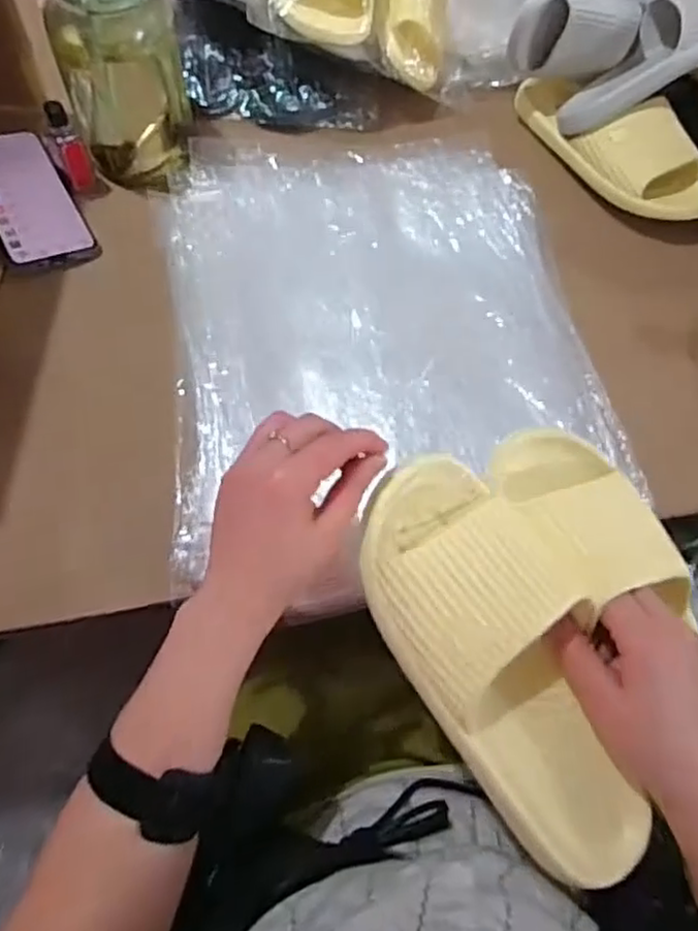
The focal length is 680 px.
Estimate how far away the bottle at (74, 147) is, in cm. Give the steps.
Opposite edges: (45, 101), (91, 193)
Actual size across the line of sight ≈ 9.7 cm
Size in pixels = sqrt((91 - 45)^2 + (193 - 101)^2) = 103 px
Distance = focal length * actual size / size in pixels = 680 * 9.7 / 103 = 64.0 cm
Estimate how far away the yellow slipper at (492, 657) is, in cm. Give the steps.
Opposite edges: (385, 477), (641, 859)
Actual size across the line of sight ≈ 27.8 cm
Size in pixels = sqrt((641 - 385)^2 + (859 - 477)^2) = 460 px
Distance = focal length * actual size / size in pixels = 680 * 27.8 / 460 = 41.1 cm
